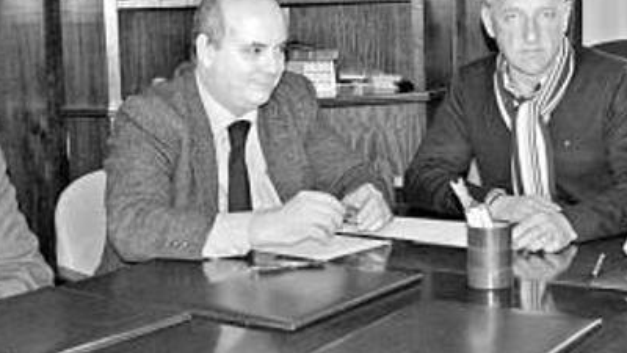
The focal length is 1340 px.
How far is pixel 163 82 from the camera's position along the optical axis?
9.11ft

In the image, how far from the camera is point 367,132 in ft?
15.1

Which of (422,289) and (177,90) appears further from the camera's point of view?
(177,90)

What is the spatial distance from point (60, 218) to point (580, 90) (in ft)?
3.92

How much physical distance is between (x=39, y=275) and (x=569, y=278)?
0.93 m

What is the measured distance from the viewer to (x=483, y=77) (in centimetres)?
319

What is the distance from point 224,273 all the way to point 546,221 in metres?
0.59

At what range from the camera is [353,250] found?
2.37 metres

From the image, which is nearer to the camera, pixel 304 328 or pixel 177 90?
pixel 304 328

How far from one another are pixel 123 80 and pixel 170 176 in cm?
202

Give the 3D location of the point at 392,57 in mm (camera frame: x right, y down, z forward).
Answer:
(284, -427, 4777)

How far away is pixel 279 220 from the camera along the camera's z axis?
235 centimetres

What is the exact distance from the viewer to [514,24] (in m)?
2.97

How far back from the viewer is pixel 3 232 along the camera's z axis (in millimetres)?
2398

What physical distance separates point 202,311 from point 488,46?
2898 mm

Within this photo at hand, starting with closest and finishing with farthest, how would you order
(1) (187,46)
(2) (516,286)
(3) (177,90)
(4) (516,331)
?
1. (4) (516,331)
2. (2) (516,286)
3. (3) (177,90)
4. (1) (187,46)

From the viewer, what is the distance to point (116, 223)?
2.43 meters

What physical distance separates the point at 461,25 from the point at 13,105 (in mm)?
1532

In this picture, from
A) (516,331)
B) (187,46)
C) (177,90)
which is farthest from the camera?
(187,46)

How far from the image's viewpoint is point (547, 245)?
7.77ft

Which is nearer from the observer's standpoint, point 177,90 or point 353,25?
point 177,90

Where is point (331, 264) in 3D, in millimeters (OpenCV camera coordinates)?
(31, 149, 2272)

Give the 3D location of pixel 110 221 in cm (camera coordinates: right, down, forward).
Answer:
(-37, 8, 245)
